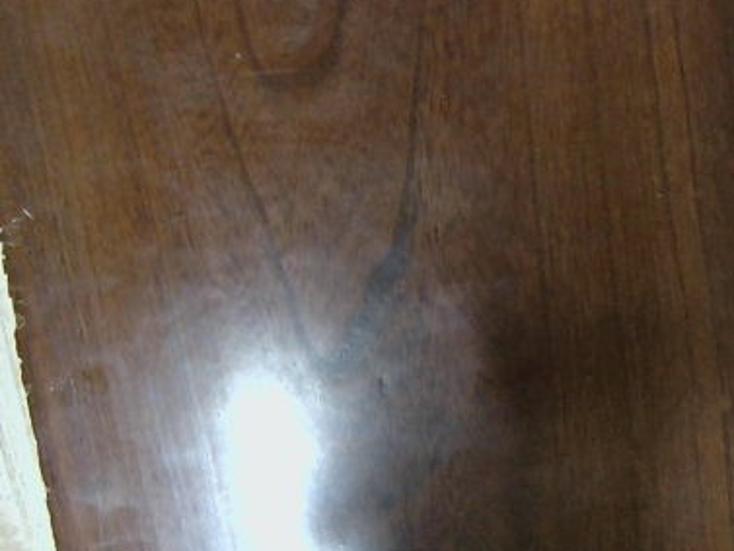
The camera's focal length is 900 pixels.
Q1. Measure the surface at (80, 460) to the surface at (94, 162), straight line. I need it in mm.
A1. approximately 96 millimetres

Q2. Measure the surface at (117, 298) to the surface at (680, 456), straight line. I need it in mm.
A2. approximately 186 millimetres

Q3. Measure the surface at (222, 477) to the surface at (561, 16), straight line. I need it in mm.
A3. approximately 181 millimetres

